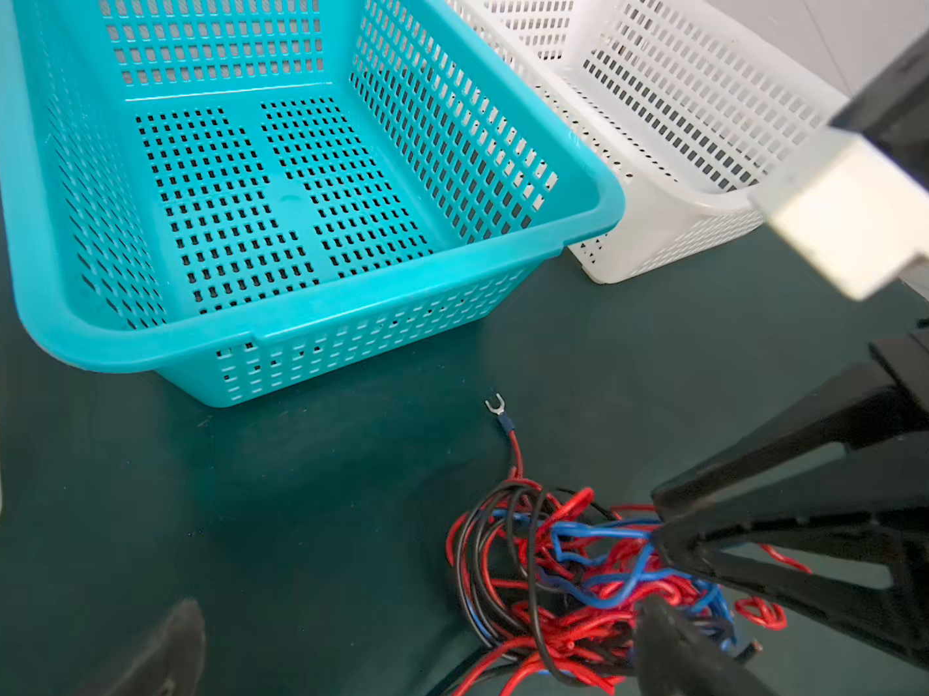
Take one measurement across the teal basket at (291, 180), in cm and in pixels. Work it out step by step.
Actual size: about 25.9 cm
Edges: (3, 203), (623, 203)
Size in the image = 623 - 3 = 620 px
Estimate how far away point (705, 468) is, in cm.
15.8
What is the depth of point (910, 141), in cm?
8.0
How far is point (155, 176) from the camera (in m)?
0.318
